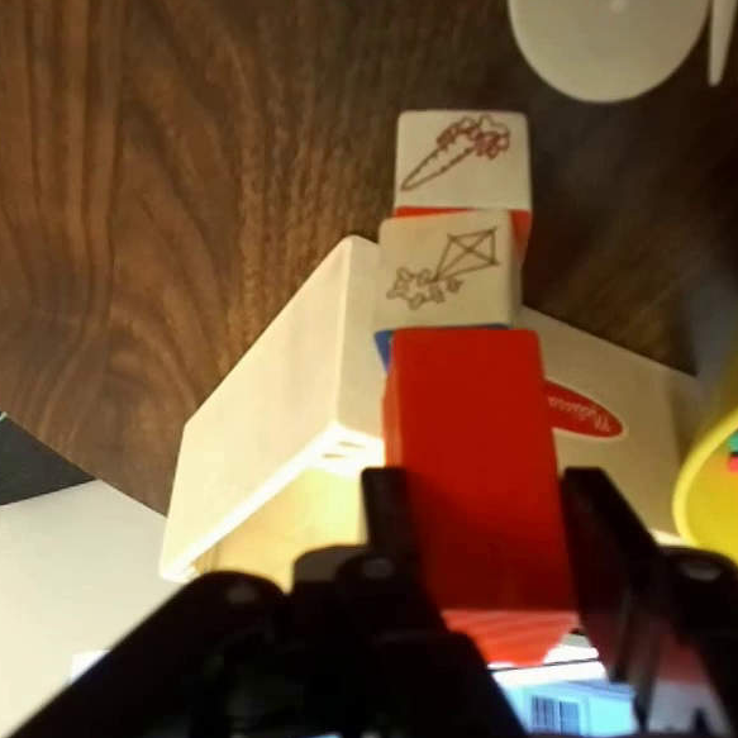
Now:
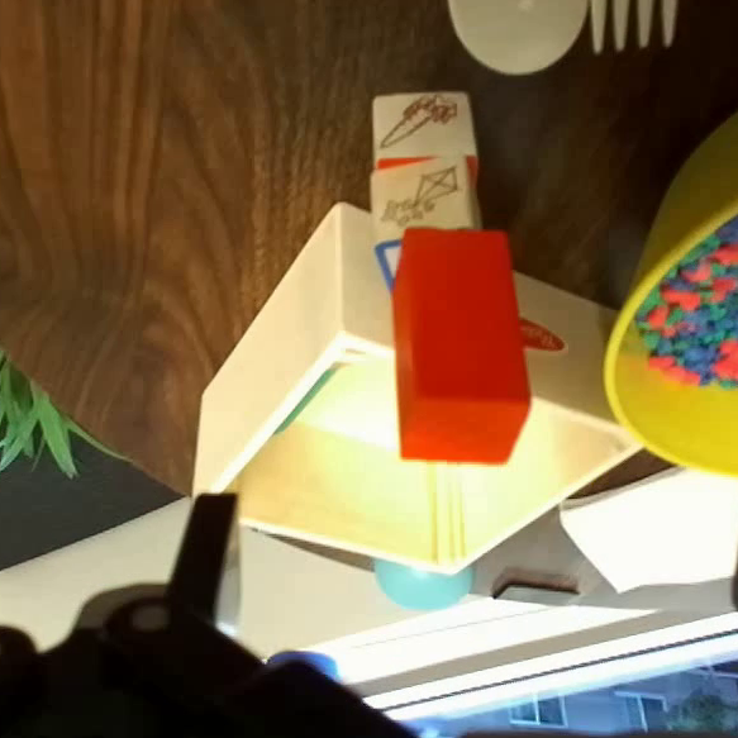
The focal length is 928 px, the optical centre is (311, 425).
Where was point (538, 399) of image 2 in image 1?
hidden
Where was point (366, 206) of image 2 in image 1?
[385, 242]
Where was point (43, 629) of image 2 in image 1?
[53, 567]
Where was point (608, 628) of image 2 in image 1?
hidden
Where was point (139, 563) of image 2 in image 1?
hidden
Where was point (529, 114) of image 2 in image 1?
[607, 148]
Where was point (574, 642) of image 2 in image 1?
hidden
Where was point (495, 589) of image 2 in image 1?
hidden
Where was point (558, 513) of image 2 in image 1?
hidden
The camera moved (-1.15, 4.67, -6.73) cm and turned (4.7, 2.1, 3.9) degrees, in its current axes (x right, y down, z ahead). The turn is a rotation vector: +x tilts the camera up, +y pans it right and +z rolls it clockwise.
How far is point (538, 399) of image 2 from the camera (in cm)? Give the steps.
Match in image 1: hidden, so can't triangulate
Depth by eye ≈ 32.1 cm
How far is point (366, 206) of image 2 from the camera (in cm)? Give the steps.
Match in image 1: (385, 242)
Lens distortion: small
Corrected for the turn = (385, 242) rotated by (-4.7, -2.1, -3.9) degrees = (340, 317)
Parallax in y = 317 - 206 = 111 px
Pixels from centre = 317 - 425 = -108 px
Depth = (focal length · move down - pixels from centre · move ahead) / parallax = (928 · 4.67 - (-108) · (-6.73)) / 111 = (4333.76 - 726.84) / 111 = 3606.92 / 111 = 32.5 cm
